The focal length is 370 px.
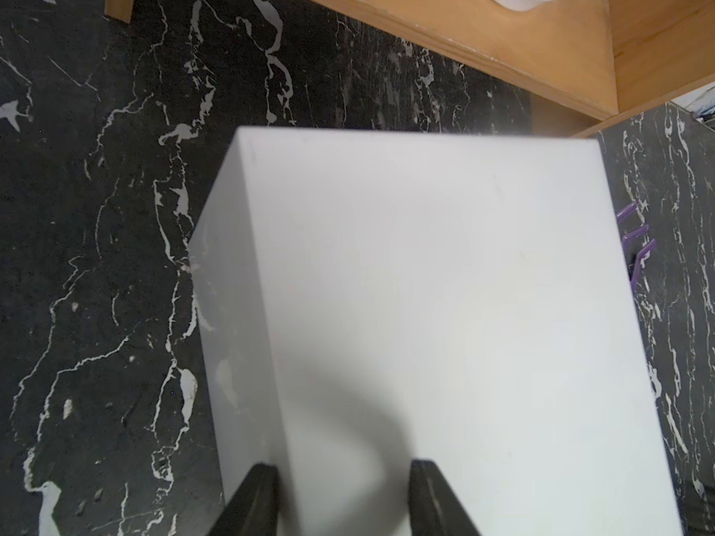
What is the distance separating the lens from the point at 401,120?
0.279m

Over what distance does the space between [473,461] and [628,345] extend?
9.4cm

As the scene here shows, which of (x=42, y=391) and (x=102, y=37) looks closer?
(x=42, y=391)

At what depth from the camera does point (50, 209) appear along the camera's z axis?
0.174 meters

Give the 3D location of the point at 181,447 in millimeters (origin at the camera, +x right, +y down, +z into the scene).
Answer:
(-92, 88, 191)

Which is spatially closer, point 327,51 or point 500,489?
point 500,489

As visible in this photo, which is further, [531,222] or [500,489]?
[531,222]

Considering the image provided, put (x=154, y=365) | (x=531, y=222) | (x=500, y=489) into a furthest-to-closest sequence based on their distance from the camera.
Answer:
(x=154, y=365) → (x=531, y=222) → (x=500, y=489)

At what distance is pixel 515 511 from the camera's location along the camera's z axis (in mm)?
114

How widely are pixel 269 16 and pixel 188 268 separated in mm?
158

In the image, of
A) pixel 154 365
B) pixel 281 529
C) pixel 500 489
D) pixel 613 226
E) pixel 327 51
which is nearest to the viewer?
pixel 281 529

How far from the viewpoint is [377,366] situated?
10.0cm

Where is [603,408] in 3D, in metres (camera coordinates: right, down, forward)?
(0.094, 0.050, 0.144)

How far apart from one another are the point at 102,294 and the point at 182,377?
2.19 inches

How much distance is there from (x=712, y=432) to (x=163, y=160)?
645 millimetres

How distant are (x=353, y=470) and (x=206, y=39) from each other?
230 mm

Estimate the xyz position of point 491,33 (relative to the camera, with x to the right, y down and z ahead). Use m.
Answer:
(0.078, -0.128, 0.221)

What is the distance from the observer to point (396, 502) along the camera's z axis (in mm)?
97

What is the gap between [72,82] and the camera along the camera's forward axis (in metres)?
0.183

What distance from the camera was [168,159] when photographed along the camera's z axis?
20.1 centimetres

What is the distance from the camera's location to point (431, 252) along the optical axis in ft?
0.370

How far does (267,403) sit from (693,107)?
68.9 centimetres

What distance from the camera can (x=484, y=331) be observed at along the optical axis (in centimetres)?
11.9
